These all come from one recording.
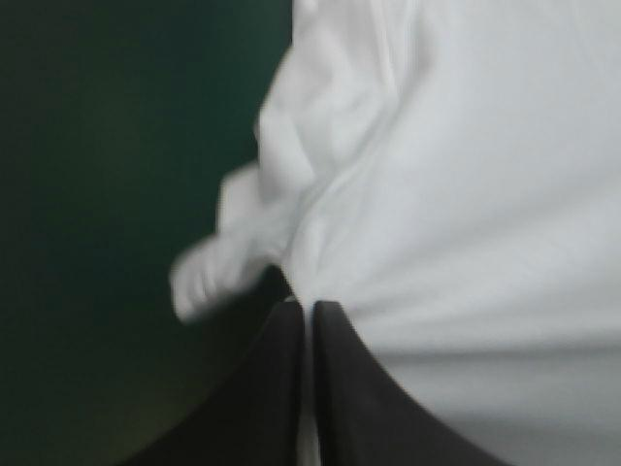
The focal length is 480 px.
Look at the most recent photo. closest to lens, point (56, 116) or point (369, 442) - Point (369, 442)
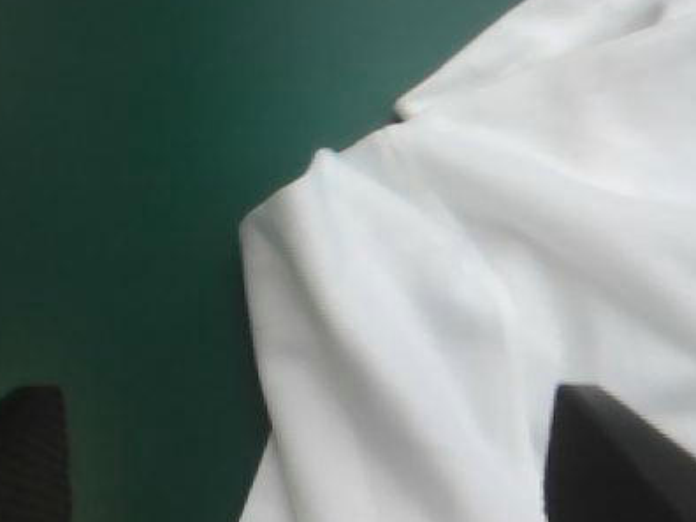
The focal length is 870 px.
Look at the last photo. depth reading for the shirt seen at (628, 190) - 278 millimeters
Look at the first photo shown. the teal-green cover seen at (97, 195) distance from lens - 277 millimeters
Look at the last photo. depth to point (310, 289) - 258 millimeters
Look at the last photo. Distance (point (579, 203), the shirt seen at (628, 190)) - 16 millimeters
